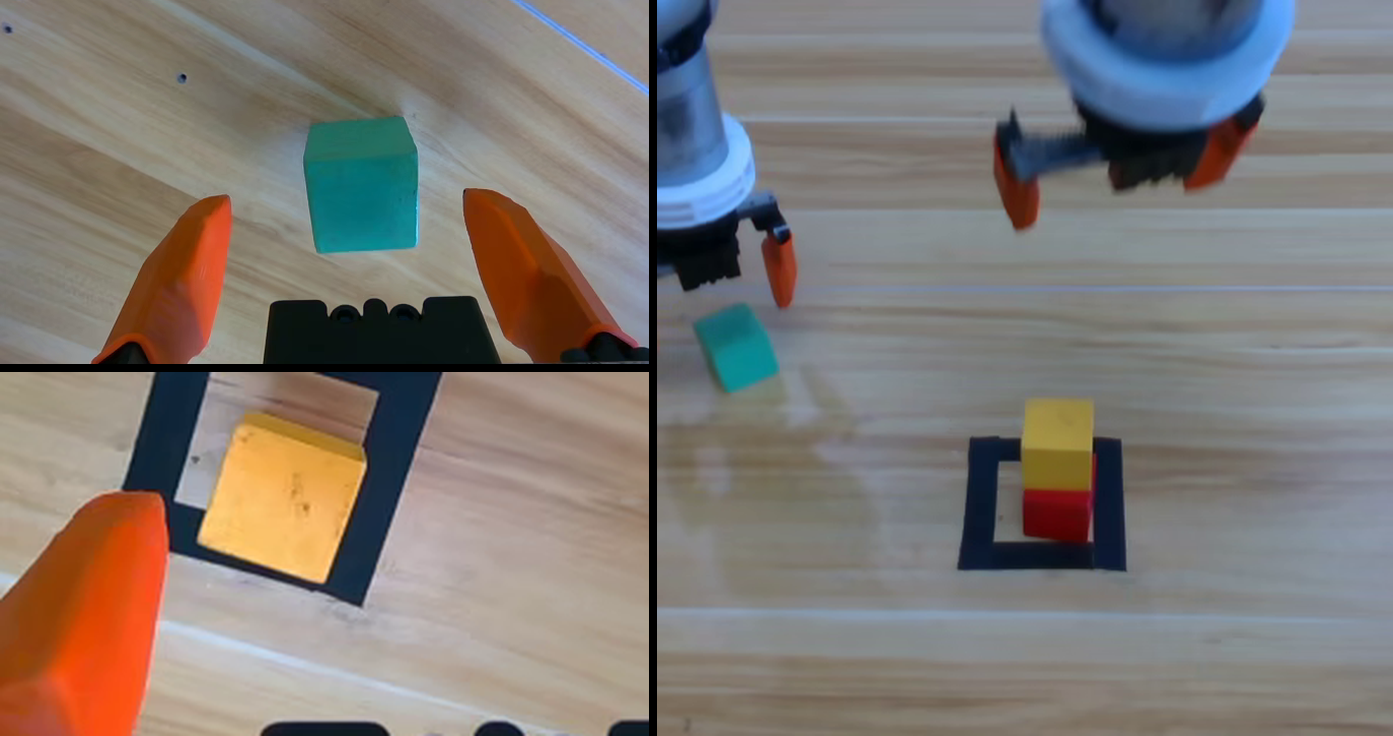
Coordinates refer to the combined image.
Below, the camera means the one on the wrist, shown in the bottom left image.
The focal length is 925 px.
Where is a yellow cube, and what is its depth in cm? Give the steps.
Pixel: (282, 499)
Edges: (219, 475), (348, 517)
Size in the image = sqrt((348 - 219)^2 + (517 - 475)^2) = 136 px
Physical size: about 4.0 cm
Distance from the camera = focal length * physical size / size in the image = 925 * 4.0 / 136 = 27.2 cm
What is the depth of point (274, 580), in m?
0.360
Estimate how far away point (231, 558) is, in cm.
35.7
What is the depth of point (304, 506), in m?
0.274
